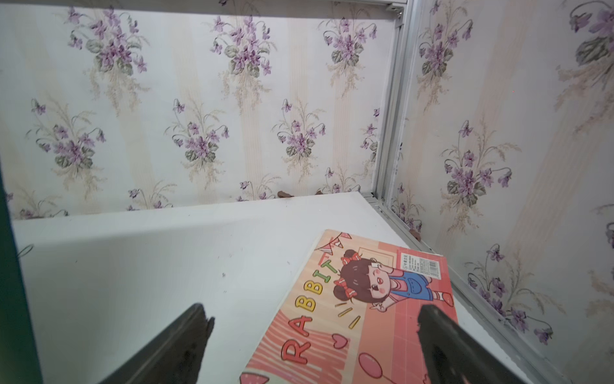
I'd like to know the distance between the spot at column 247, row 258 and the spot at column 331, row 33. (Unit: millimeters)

442 millimeters

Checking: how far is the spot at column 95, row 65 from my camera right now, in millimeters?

396 millimeters

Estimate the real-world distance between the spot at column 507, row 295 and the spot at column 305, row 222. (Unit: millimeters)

327 millimeters

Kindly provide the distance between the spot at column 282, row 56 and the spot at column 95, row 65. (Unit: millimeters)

339 millimeters

